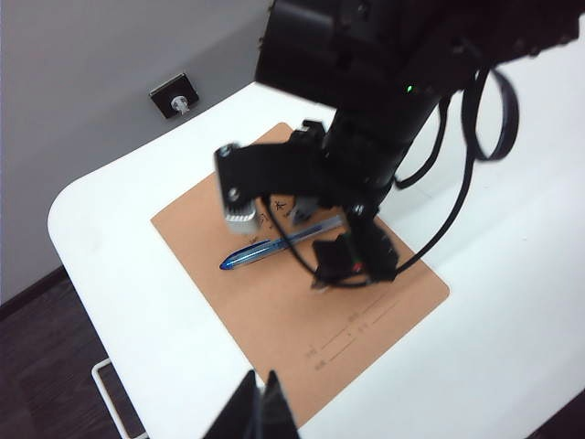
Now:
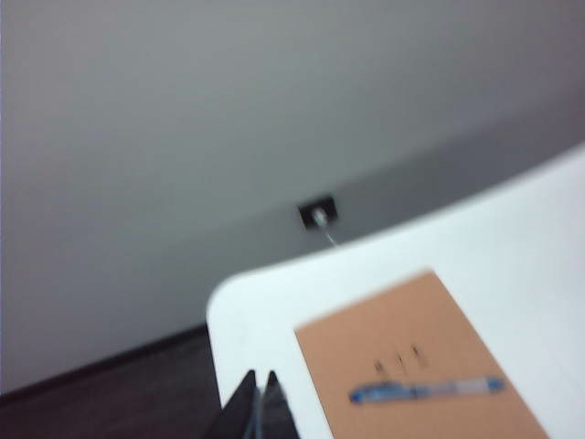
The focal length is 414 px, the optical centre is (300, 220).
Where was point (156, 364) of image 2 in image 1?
[51, 302]
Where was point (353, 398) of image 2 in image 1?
[223, 265]
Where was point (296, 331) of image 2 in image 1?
[152, 219]
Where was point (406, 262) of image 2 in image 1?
[256, 118]
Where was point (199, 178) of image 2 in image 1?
[8, 79]
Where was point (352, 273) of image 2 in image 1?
[202, 143]
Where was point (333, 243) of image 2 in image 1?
hidden
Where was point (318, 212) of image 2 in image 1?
[175, 97]
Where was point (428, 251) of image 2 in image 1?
[276, 101]
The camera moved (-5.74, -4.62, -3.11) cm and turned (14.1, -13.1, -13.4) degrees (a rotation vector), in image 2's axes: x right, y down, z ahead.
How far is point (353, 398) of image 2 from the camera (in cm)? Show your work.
Match in image 1: (223, 265)
Lens distortion: small
With the camera's turn undone = (223, 265) rotated by (-14.1, 13.1, 13.4) degrees = (296, 362)
Parallax in x = 296 - 353 = -57 px
Pixels from centre = 296 - 300 = -4 px
Depth = (focal length · move right - pixels from centre · move ahead) / parallax = (414 · (-5.74) - (-4) · (-3.11)) / (-57) = (-2376.36 - 12.44) / (-57) = -2388.8 / (-57) = 41.9 cm
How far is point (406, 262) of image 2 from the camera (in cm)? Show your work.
Match in image 1: (256, 118)
Lens distortion: small
With the camera's turn undone = (256, 118) rotated by (-14.1, 13.1, 13.4) degrees = (363, 225)
Parallax in x = 363 - 406 = -43 px
Pixels from centre = 363 - 300 = 63 px
Depth = (focal length · move right - pixels from centre · move ahead) / parallax = (414 · (-5.74) - 63 · (-3.11)) / (-43) = (-2376.36 - (-195.93)) / (-43) = -2180.43 / (-43) = 50.7 cm
